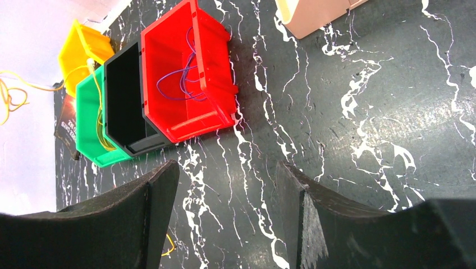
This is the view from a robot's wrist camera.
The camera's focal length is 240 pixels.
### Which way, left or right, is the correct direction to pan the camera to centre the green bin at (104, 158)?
Left

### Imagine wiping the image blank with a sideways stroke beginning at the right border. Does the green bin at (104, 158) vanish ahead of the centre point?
No

